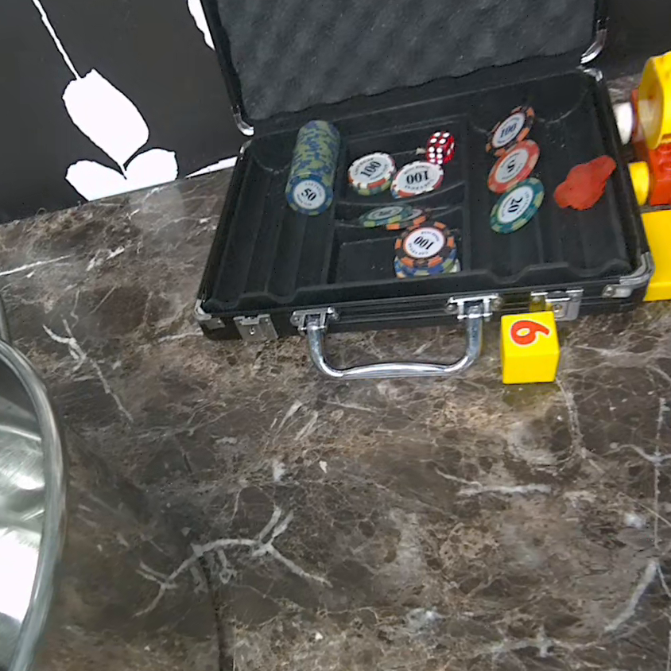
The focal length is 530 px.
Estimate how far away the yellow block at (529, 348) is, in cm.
28.1
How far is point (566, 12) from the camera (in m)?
0.38
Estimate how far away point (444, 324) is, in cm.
34.8
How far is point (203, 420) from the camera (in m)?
0.38
